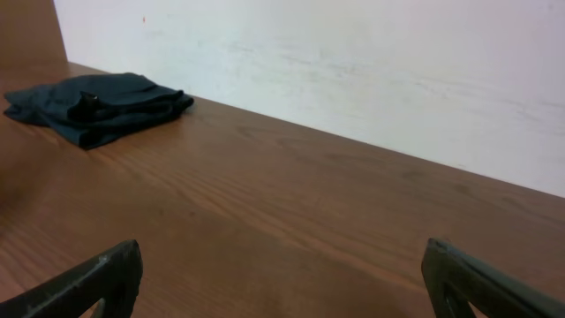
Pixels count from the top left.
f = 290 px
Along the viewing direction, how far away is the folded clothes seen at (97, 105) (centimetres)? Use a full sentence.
The z-distance from the camera to the folded clothes seen at (97, 105) is 48.6 centimetres.
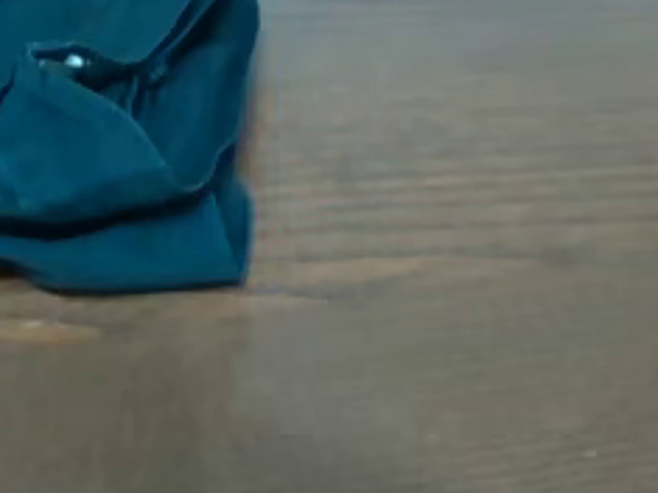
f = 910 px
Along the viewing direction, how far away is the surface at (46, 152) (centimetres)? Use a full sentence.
The z-distance from the camera to the surface at (46, 152) is 30.0 centimetres.
